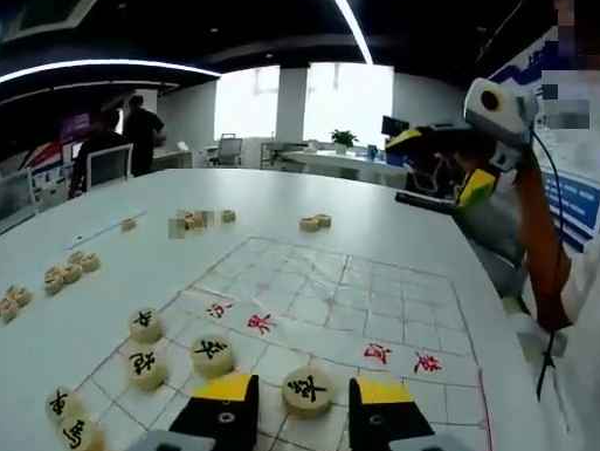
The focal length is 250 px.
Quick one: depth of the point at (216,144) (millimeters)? 5217 mm
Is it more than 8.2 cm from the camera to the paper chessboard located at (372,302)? Yep
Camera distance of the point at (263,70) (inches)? 179.5 in
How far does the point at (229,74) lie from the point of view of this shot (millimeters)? 4785 mm
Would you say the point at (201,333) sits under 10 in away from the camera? Yep
